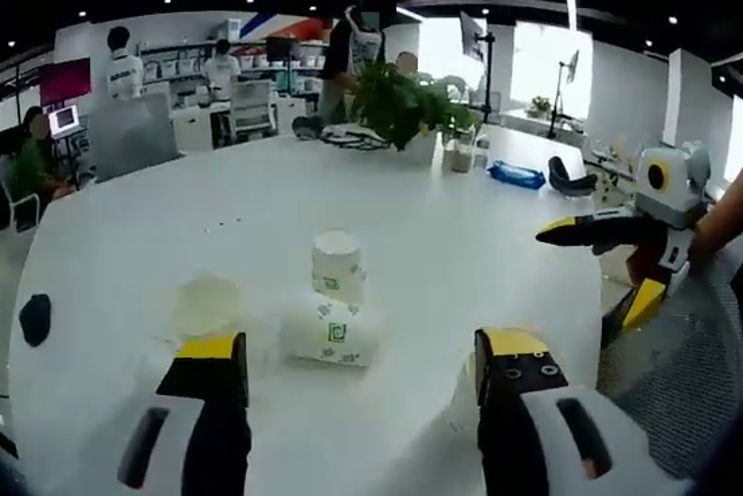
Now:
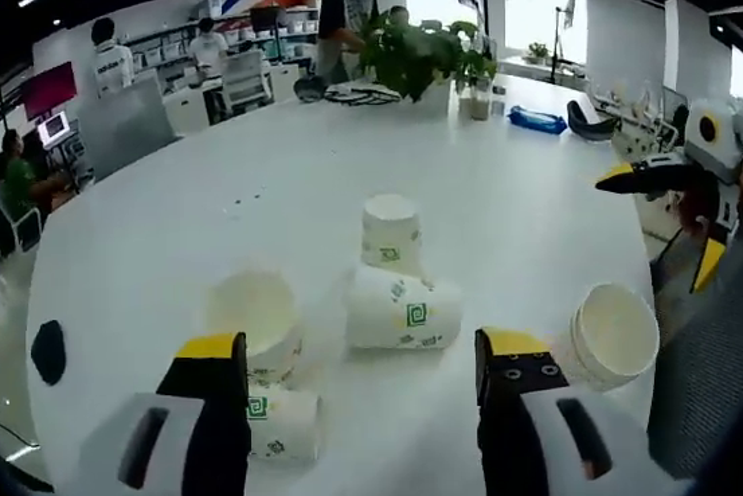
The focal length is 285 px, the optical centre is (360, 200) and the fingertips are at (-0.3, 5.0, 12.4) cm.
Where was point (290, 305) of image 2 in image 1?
[234, 310]
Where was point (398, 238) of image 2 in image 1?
[339, 270]
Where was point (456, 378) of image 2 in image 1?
[374, 394]
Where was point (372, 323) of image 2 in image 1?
[300, 335]
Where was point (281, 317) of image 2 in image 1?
[223, 318]
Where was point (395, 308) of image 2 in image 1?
[320, 324]
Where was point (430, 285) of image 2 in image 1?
[355, 310]
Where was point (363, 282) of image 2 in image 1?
[299, 301]
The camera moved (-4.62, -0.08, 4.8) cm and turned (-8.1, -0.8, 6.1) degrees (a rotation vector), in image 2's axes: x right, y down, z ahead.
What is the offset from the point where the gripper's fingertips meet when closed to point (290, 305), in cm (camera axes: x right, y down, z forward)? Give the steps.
In image 1: (234, 310)
Lens distortion: too large to triangulate
Depth ≈ 17.4 cm
Right of the camera ≈ -4.6 cm
Down from the camera ≈ 6.9 cm
From the fingertips = (right, down, depth) − fingertips = (-4.6, 6.9, 17.4) − (-0.3, 5.0, 12.4) = (-4.3, 1.9, 5.0) cm
Between the fingers? no
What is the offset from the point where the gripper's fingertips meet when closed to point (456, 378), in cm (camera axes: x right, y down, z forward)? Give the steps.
In image 1: (374, 394)
Lens distortion: too large to triangulate
Depth ≈ 18.9 cm
Right of the camera ≈ 7.8 cm
Down from the camera ≈ 14.4 cm
From the fingertips = (right, down, depth) − fingertips = (7.8, 14.4, 18.9) − (-0.3, 5.0, 12.4) = (8.1, 9.4, 6.5) cm
Between the fingers? no
